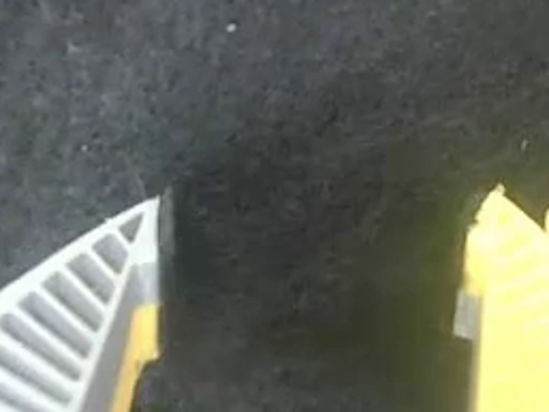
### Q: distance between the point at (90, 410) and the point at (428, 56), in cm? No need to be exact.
6 cm

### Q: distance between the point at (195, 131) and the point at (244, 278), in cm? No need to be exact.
2 cm

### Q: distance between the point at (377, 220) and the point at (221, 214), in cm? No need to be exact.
2 cm

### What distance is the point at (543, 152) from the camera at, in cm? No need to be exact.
13 cm

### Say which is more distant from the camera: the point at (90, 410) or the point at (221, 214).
the point at (221, 214)

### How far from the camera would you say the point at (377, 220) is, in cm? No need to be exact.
13 cm

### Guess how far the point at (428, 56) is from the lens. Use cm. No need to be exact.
12 cm

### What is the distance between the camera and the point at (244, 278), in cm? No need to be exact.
13 cm

